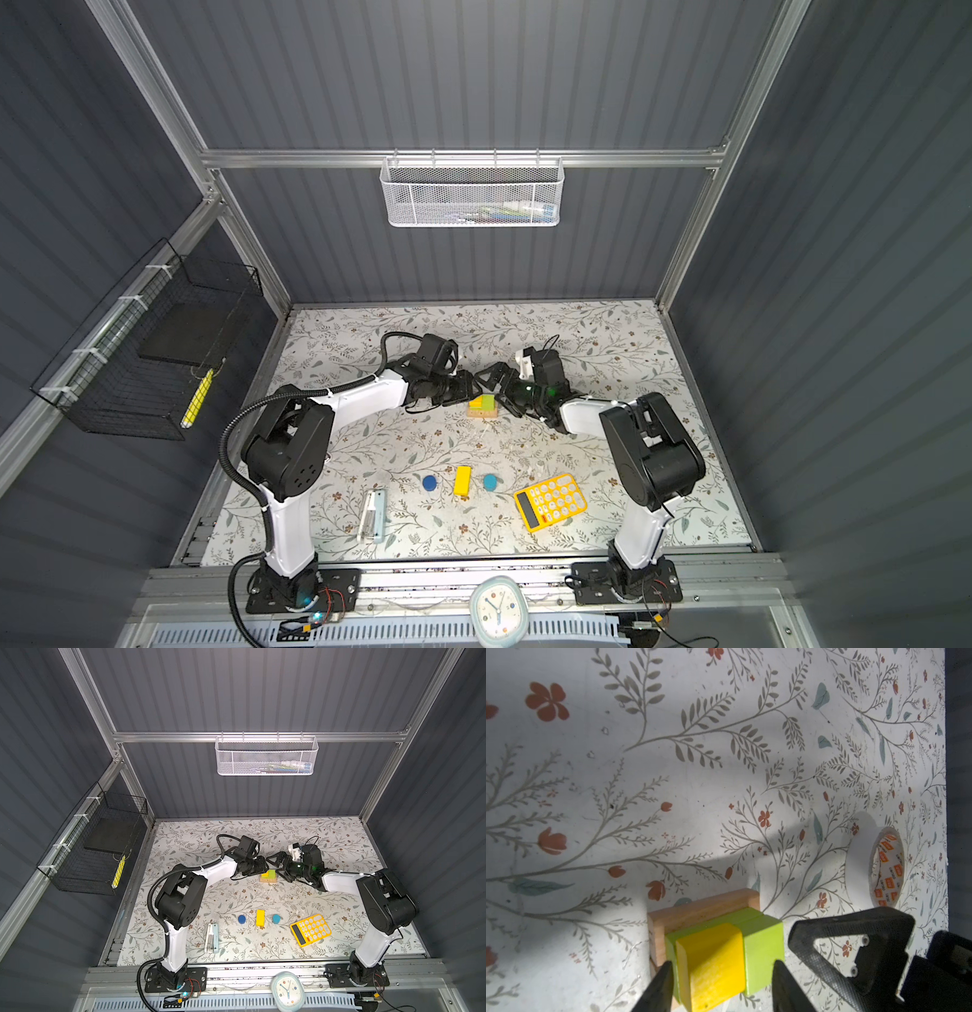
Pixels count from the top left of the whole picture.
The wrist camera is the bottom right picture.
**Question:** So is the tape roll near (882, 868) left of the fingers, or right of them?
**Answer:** right

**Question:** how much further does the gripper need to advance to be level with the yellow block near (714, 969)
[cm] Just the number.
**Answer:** 0.8

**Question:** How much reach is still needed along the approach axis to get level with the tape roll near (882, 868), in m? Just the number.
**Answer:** 0.181

